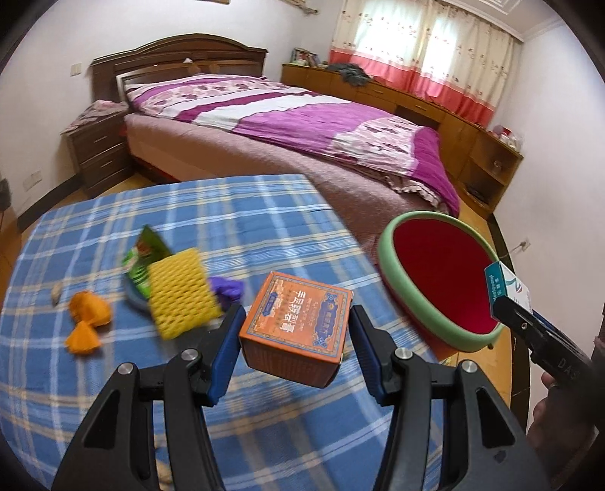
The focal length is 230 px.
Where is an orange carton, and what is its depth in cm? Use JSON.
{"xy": [293, 331], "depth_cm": 10.0}
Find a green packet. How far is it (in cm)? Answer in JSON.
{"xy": [150, 247], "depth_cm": 20.8}
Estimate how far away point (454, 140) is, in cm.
204.9
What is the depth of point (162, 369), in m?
0.068
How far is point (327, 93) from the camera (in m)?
2.585
